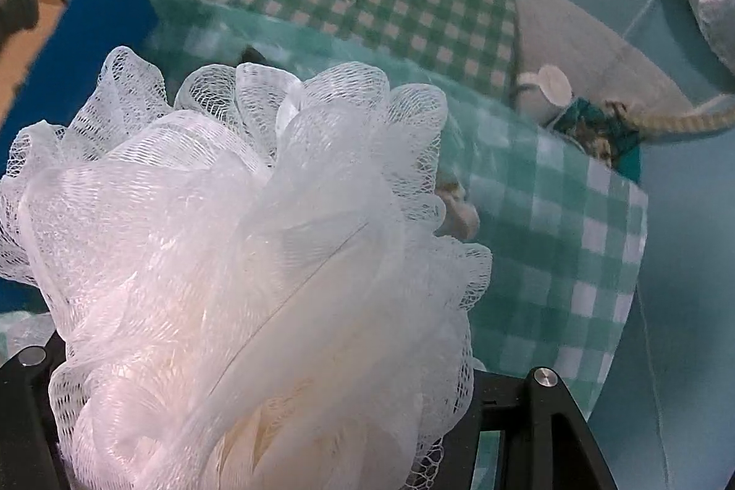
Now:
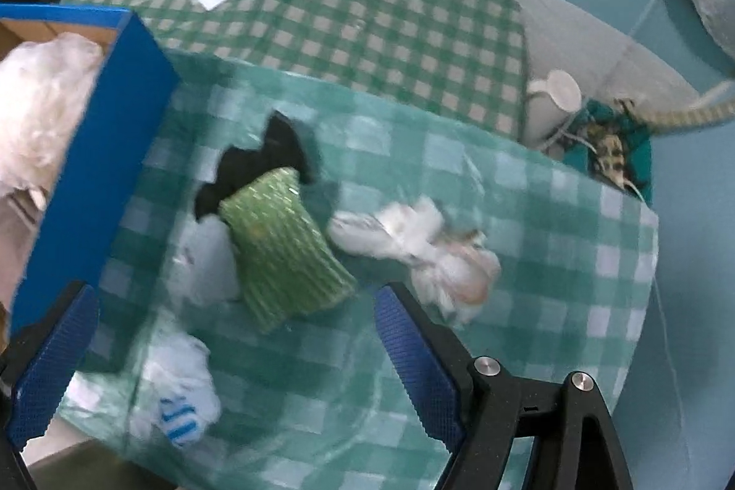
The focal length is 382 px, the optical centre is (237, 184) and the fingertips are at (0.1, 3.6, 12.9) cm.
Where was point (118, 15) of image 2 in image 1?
out of view
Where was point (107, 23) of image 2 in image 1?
out of view
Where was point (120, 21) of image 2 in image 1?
out of view
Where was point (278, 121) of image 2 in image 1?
[252, 56]
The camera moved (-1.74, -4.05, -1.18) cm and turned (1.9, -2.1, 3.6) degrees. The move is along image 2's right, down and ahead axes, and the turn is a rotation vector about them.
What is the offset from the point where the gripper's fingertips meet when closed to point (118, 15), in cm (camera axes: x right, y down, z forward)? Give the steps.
In image 1: out of view, so can't triangulate
Depth by eye ≈ 26.1 cm
Right of the camera ≈ -9.1 cm
Down from the camera ≈ -12.9 cm
From the fingertips = (right, down, depth) − fingertips = (-9.1, -12.9, 26.1) − (0.1, 3.6, 12.9) = (-9.2, -16.5, 13.2) cm
Between the fingers? no
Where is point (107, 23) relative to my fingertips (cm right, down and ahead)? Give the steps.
In image 1: out of view, so can't triangulate
Depth by eye ≈ 27.7 cm
Right of the camera ≈ -10.6 cm
Down from the camera ≈ -13.0 cm
From the fingertips = (right, down, depth) − fingertips = (-10.6, -13.0, 27.7) − (0.1, 3.6, 12.9) = (-10.7, -16.6, 14.8) cm
Between the fingers? no
